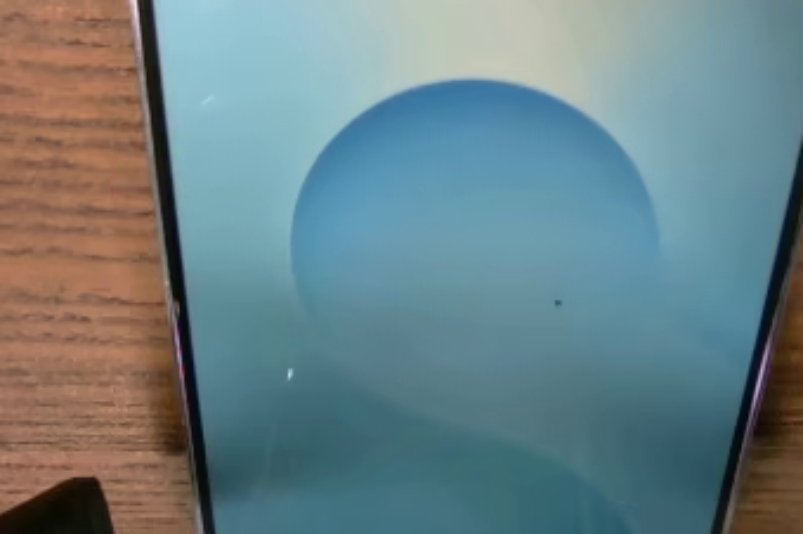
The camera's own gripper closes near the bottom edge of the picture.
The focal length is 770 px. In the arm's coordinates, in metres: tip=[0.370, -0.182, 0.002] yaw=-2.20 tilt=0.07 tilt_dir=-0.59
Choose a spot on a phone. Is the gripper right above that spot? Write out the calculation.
Phone: at (492, 20)
Where the gripper would land: (483, 480)
Error right in the image: about 0.000 m
Error up in the image: about 0.059 m
Image right, in the arm's axes = (cos(yaw), sin(yaw)) = (cos(-2.20), sin(-2.20)) = (-0.589, -0.808)
Image up, in the arm's axes = (-sin(yaw), cos(yaw)) = (0.808, -0.589)
Move = error right * image right + error up * image up = 0.000 * (-0.589, -0.808) + 0.059 * (0.808, -0.589) = (0.048, -0.035) m
Target = tip + move = (0.370, -0.182) + (0.048, -0.035) = (0.418, -0.217) m
Length of the move = sqrt(0.048^2 + (-0.035)^2) = 0.059 m
Lined up (within 0.02 m)? 0.059 >= 0.02, so no
